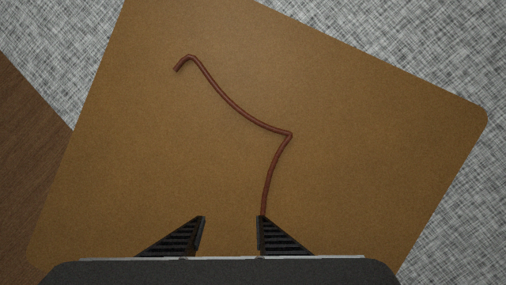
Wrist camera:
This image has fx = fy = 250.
Question: What's the sideways correction so the jaws line up with the point at (120, 160)? I need it in centimeters. Use a full sentence.
Answer: The arm's lateral step to align the jaws with the point at (120, 160) is 14.8 cm left.

Question: Left or right of the claw is the point at (371, 170)? Use a full sentence.
Answer: In the photo, the point at (371, 170) is found to the right of the gripper.

Question: I want to know the distance between the gripper fingertips and the point at (357, 160). I need it in centimeters. Use a full sentence.
Answer: Measured at the fingertips, my distance to the point at (357, 160) is 17.9 cm.

Question: The point at (371, 170) — depth? I need it in centimeters. Use a full sentence.
Answer: The distance from the camera to the point at (371, 170) is 27.8 cm.

Question: fingertips to the point at (120, 160), forward component along the gripper's pointing direction only? I need it in centimeters. Use a full sentence.
Answer: The remaining forward travel before the fingers are even with the point at (120, 160) is 14.7 cm.

